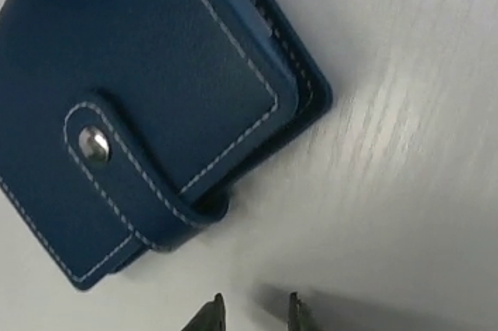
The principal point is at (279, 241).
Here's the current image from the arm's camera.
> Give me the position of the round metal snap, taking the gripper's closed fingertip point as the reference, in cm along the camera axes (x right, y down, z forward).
(-4.0, -4.5, -1.2)
